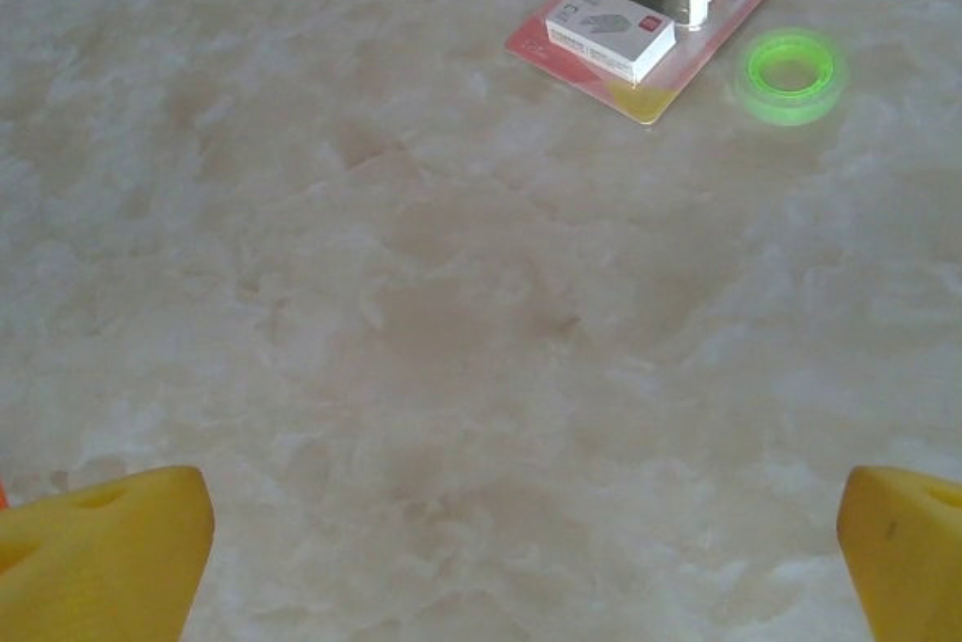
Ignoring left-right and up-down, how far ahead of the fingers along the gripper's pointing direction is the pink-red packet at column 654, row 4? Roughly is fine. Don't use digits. twenty-seven centimetres
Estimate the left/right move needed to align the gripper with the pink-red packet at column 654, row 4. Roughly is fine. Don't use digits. six centimetres right
